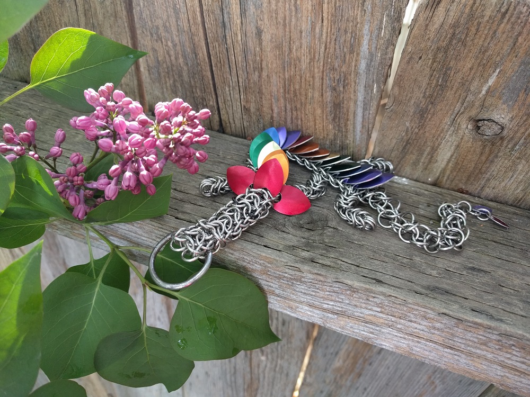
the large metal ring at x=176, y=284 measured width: 2.3 cm.
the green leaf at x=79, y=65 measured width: 3.7 cm.
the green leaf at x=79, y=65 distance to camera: 22.8 cm.
